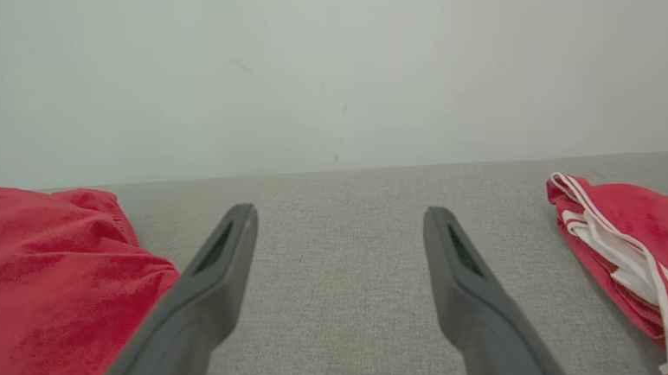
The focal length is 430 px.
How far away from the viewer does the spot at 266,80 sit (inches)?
Roughly 26.9 inches from the viewpoint.
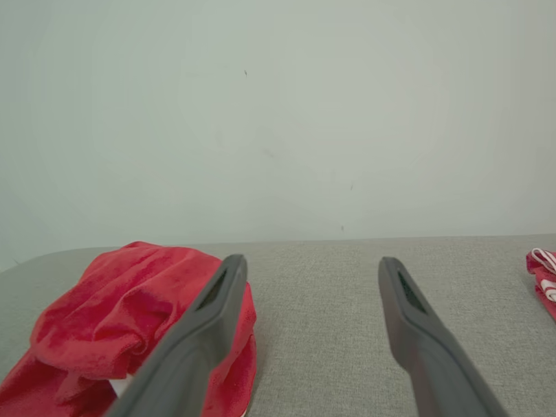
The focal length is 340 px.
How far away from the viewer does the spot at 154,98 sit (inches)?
Roughly 28.8 inches from the viewpoint.
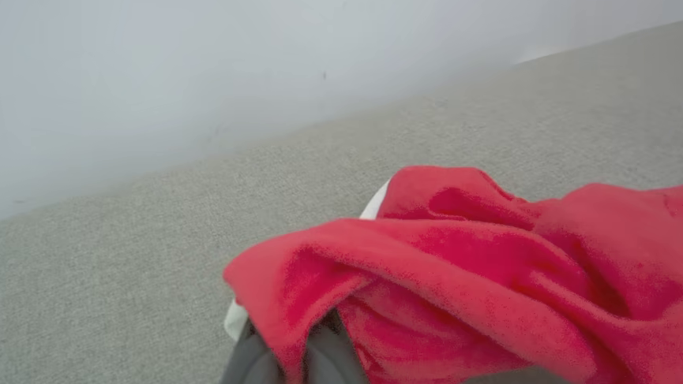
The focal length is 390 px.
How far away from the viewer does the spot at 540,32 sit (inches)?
Roughly 30.2 inches from the viewpoint.
